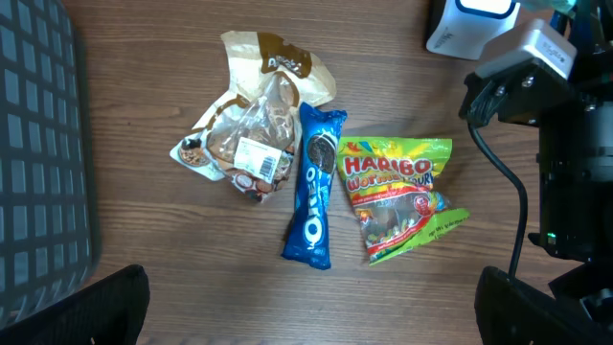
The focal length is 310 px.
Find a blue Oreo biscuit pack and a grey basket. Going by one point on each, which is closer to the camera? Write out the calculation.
Blue Oreo biscuit pack: pixel (305, 249), depth: about 35.8 cm
Grey basket: pixel (50, 250), depth: about 27.3 cm
Compare the depths: 27.3 < 35.8
Answer: grey basket
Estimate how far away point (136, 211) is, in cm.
38.7
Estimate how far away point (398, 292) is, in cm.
40.0
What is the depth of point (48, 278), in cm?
26.7
